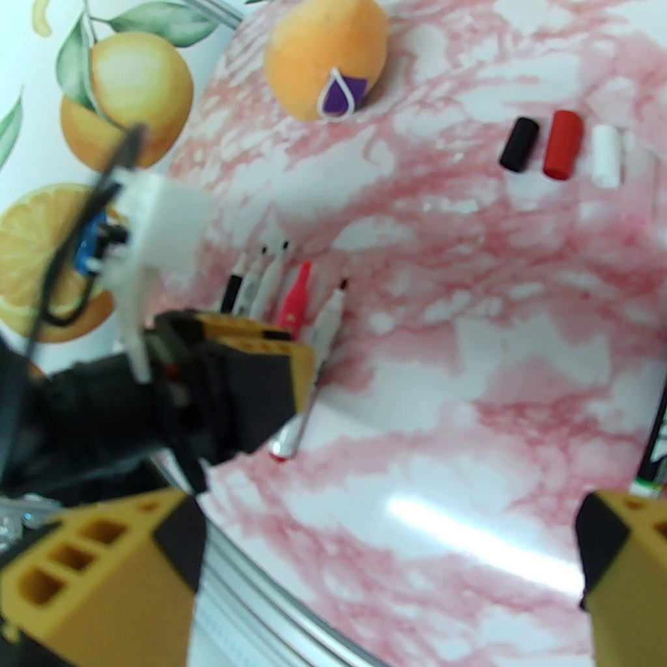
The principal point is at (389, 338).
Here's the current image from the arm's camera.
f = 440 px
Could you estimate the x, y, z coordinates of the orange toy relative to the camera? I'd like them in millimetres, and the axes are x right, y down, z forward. (-44, -173, 253)
